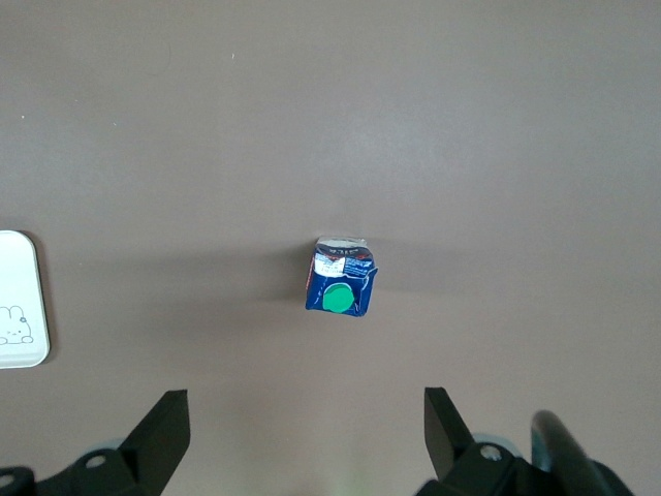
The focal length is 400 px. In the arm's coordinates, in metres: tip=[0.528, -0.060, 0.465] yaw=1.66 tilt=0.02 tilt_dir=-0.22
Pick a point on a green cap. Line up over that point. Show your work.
Green cap: pixel (338, 295)
Spot straight below the gripper: (321, 273)
Offset right in the image: about 0.018 m
Offset up in the image: about -0.025 m
Image right, in the arm's axes = (cos(yaw), sin(yaw)) = (cos(1.66), sin(1.66)) = (-0.089, 0.996)
Image up, in the arm's axes = (-sin(yaw), cos(yaw)) = (-0.996, -0.089)
Move = offset right * image right + offset up * image up = 0.018 * (-0.089, 0.996) + (-0.025) * (-0.996, -0.089) = (0.023, 0.020) m
Goal = tip + move = (0.528, -0.060) + (0.023, 0.020) = (0.551, -0.040) m
Distance to move = sqrt(0.023^2 + 0.020^2) = 0.030 m
Lined up to begin with (within 0.02 m)? 0.030 >= 0.02, so no
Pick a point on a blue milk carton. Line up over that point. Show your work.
Blue milk carton: pixel (343, 268)
Spot straight below the gripper: (321, 273)
Offset right in the image: about 0.023 m
Offset up in the image: about 0.004 m
Image right, in the arm's axes = (cos(yaw), sin(yaw)) = (cos(1.66), sin(1.66)) = (-0.089, 0.996)
Image up, in the arm's axes = (-sin(yaw), cos(yaw)) = (-0.996, -0.089)
Move = offset right * image right + offset up * image up = 0.023 * (-0.089, 0.996) + 0.004 * (-0.996, -0.089) = (-0.006, 0.023) m
Goal = tip + move = (0.528, -0.060) + (-0.006, 0.023) = (0.522, -0.037) m
Distance to move = sqrt((-0.006)^2 + 0.023^2) = 0.024 m
Lined up to begin with (within 0.02 m)? 0.024 >= 0.02, so no
